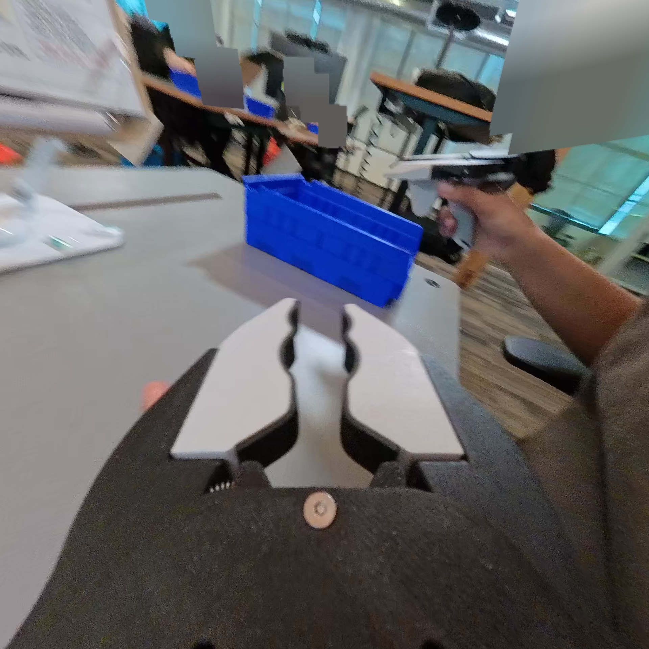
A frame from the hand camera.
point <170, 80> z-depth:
224 cm
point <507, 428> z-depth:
137 cm
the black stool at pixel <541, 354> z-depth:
38 cm
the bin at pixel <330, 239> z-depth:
41 cm
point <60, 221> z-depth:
36 cm
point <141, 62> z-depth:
229 cm
